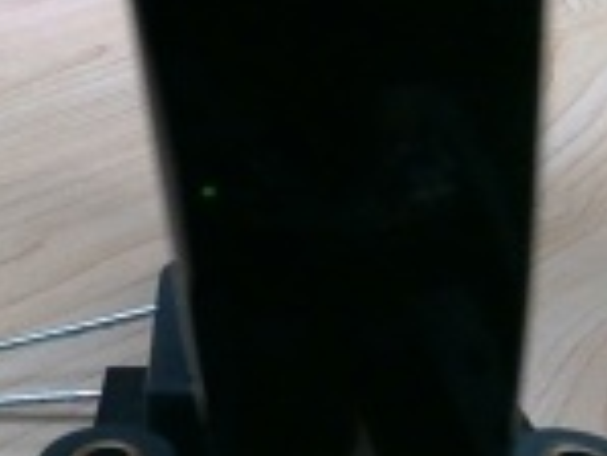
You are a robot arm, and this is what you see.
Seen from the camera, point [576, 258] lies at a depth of 10 inches.
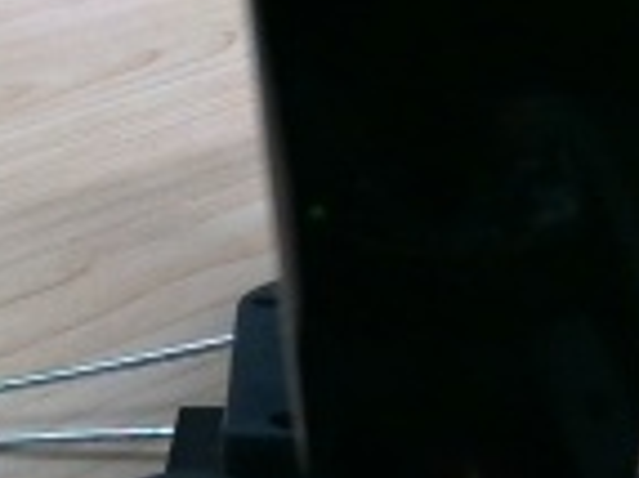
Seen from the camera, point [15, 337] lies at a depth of 8 inches.
